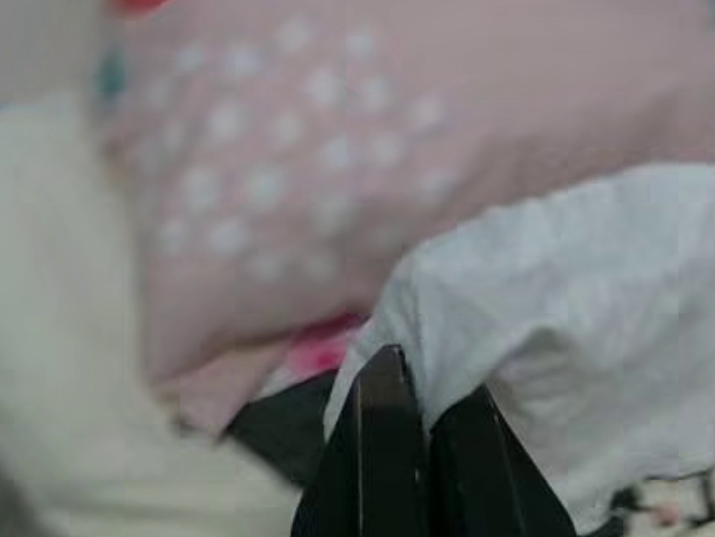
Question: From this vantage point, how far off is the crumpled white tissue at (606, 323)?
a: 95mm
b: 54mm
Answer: a

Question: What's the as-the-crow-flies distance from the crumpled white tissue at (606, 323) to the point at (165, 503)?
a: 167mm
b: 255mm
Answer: b

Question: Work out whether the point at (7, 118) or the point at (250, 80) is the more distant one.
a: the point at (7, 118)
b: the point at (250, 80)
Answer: a

